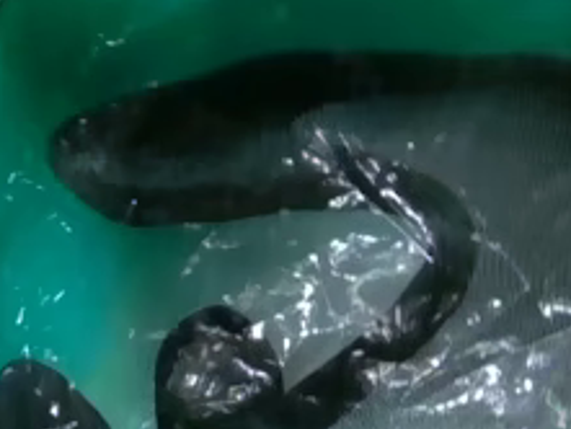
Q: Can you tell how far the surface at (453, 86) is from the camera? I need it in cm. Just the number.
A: 8.6
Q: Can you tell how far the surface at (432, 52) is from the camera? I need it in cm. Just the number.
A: 8.5
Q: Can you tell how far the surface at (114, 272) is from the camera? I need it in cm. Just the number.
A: 9.0
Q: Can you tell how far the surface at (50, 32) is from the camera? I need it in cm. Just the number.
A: 8.1
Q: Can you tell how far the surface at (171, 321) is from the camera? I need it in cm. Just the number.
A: 9.2
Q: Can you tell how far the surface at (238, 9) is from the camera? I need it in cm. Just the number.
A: 8.1
